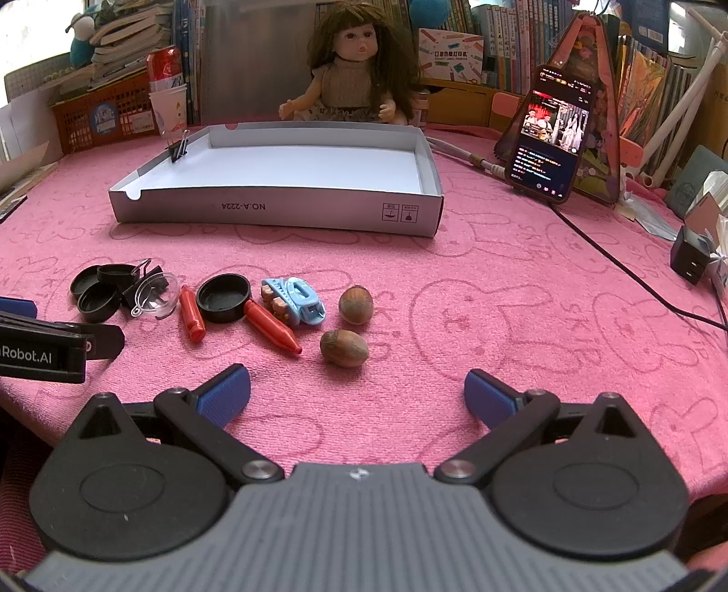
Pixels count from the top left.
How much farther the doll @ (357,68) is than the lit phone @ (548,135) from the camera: 5 in.
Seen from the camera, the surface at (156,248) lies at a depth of 9 in.
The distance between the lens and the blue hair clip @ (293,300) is 7 in.
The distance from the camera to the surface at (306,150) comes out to 16 in.
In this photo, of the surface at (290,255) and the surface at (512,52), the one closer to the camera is the surface at (290,255).
